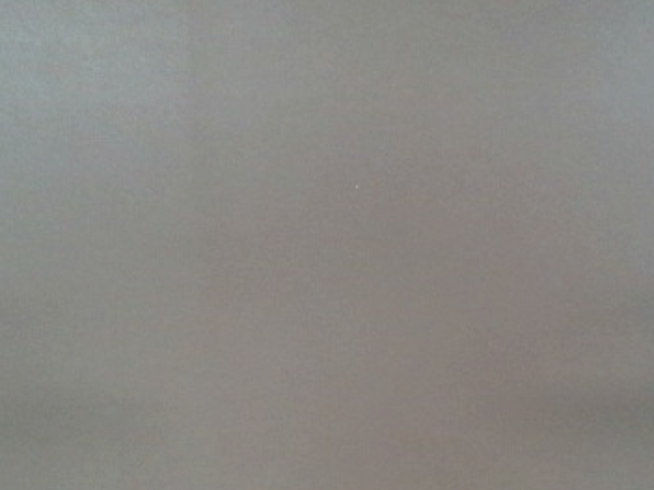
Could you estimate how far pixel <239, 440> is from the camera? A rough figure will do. Estimated at 63 cm.
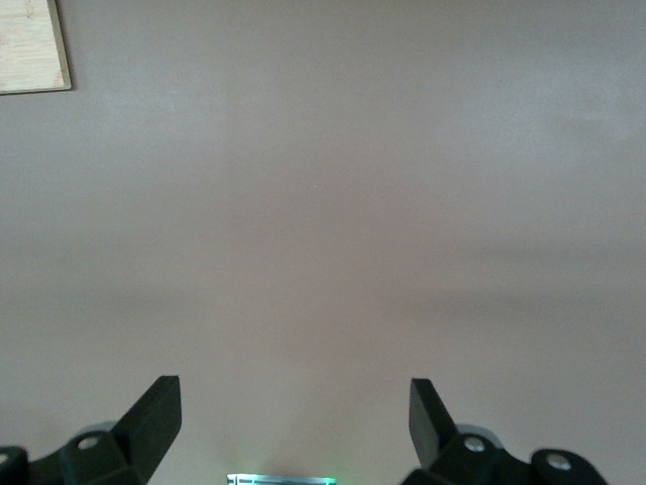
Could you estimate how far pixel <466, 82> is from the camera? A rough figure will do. Estimated at 54 cm.
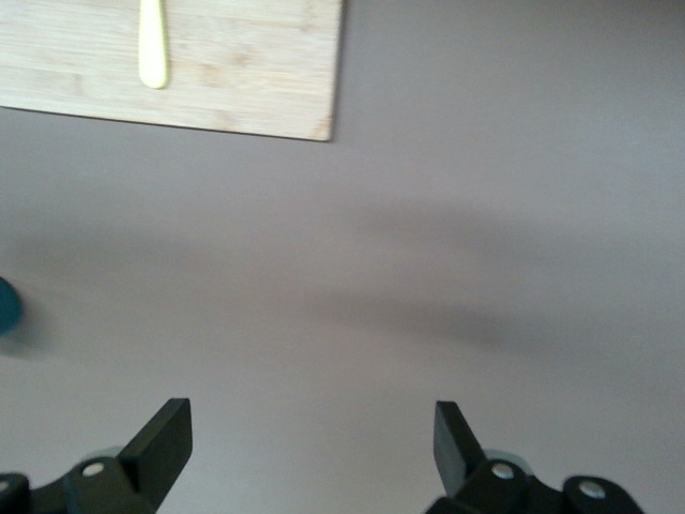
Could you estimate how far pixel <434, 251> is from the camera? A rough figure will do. Estimated at 41 cm.
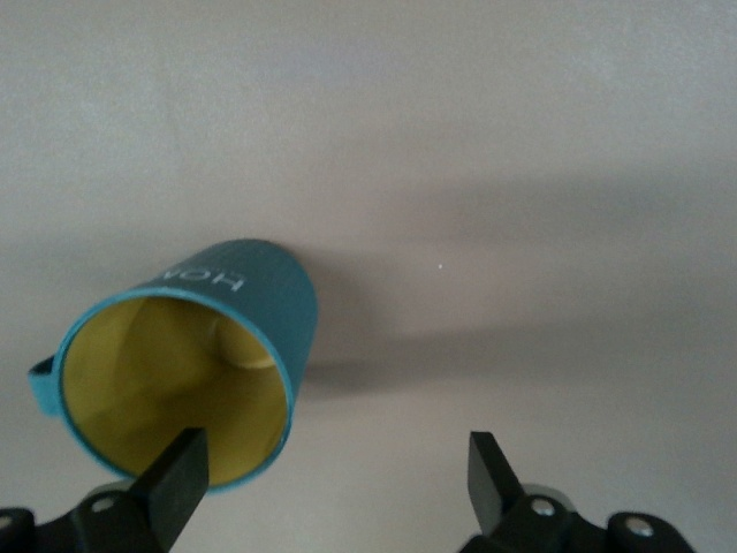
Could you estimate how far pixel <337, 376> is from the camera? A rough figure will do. Estimated at 26 cm.
